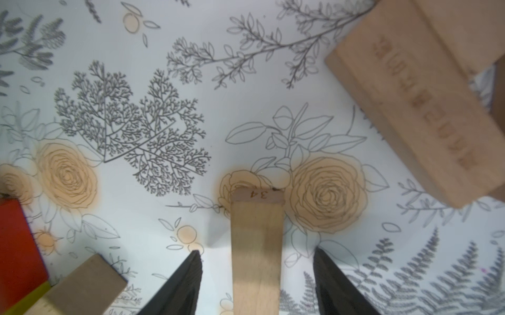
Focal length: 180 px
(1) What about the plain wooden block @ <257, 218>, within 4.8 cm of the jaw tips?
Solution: Yep
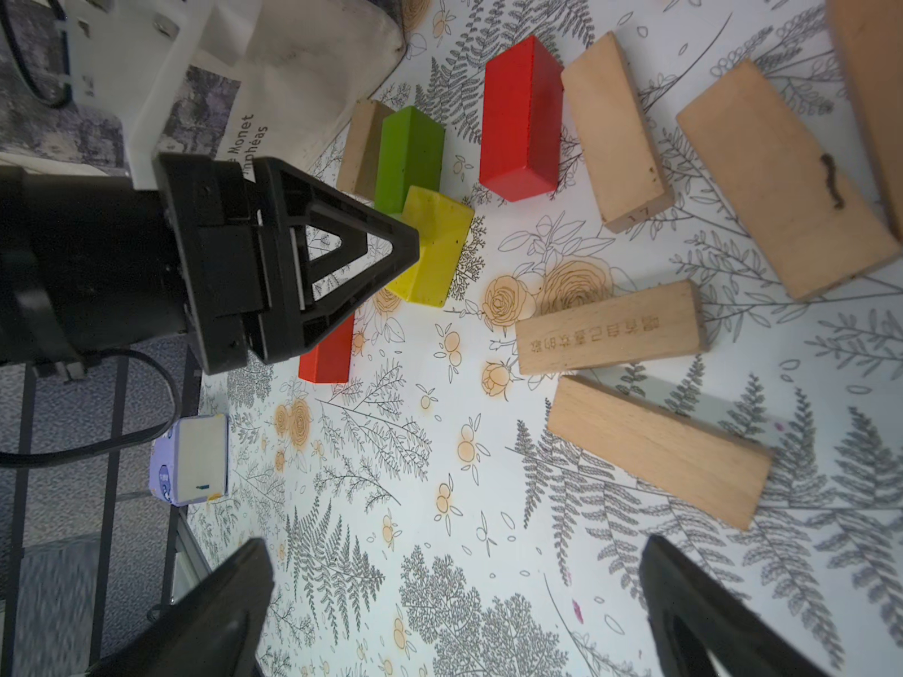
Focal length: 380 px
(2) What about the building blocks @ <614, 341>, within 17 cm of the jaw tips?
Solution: Yep
